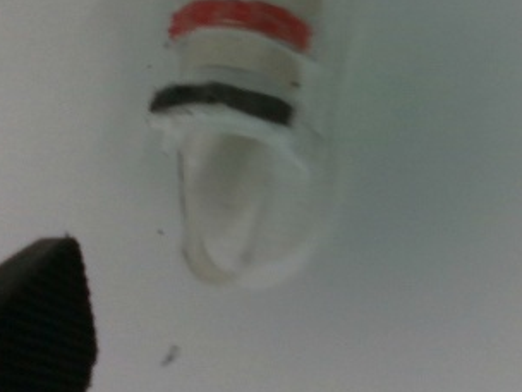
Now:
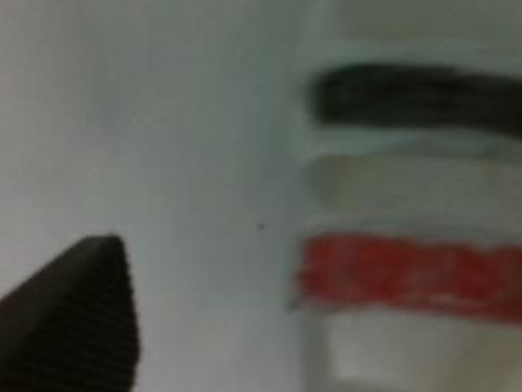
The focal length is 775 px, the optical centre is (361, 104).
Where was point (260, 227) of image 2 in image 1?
hidden
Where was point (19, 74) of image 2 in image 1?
out of view
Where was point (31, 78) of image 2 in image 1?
[40, 0]
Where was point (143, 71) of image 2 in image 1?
out of view
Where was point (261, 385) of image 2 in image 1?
[174, 206]
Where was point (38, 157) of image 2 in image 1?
[40, 52]
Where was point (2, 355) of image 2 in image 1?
on the gripper
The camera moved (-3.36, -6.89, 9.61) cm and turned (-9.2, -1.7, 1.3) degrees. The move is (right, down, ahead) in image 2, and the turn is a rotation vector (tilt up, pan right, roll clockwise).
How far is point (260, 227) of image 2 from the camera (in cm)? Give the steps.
In image 1: hidden, so can't triangulate
Estimated depth ≈ 16.1 cm
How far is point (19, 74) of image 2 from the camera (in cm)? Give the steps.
In image 1: out of view, so can't triangulate
Estimated depth ≈ 16.1 cm
